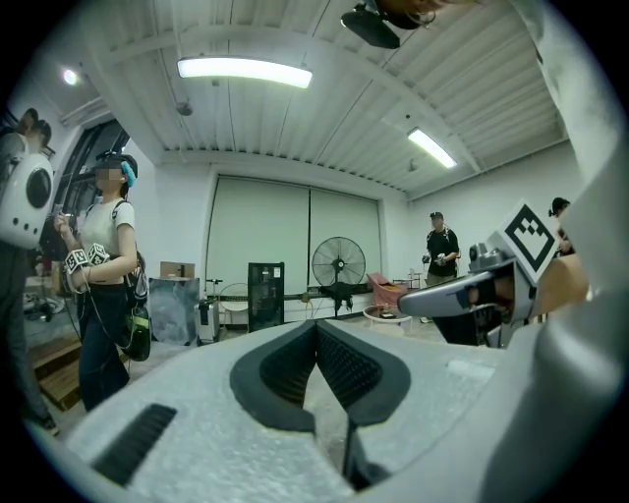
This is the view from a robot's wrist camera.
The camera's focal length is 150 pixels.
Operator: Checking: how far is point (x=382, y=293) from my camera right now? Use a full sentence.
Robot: In camera coordinates, point (x=382, y=293) has a depth of 2.434 m.
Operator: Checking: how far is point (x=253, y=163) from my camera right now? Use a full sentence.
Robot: In camera coordinates, point (x=253, y=163) has a depth of 2.370 m.
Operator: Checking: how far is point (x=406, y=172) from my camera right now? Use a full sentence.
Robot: In camera coordinates, point (x=406, y=172) has a depth of 2.700 m.
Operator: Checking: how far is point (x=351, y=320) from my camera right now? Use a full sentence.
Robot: In camera coordinates, point (x=351, y=320) has a depth of 2.533 m.
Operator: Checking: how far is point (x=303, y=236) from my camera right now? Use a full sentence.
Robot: In camera coordinates, point (x=303, y=236) has a depth of 2.837 m.
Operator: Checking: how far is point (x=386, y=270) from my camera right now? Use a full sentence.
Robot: In camera coordinates, point (x=386, y=270) has a depth of 3.232 m.
